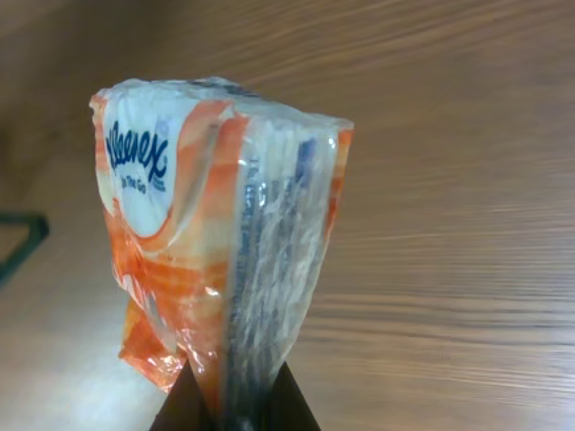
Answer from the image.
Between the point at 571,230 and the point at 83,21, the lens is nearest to the point at 571,230.
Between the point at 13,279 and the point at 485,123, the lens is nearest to the point at 485,123.
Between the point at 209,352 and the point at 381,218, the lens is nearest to the point at 209,352.
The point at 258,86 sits 10.9 inches from the camera.
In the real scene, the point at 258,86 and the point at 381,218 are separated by 4.5 inches, point to point.
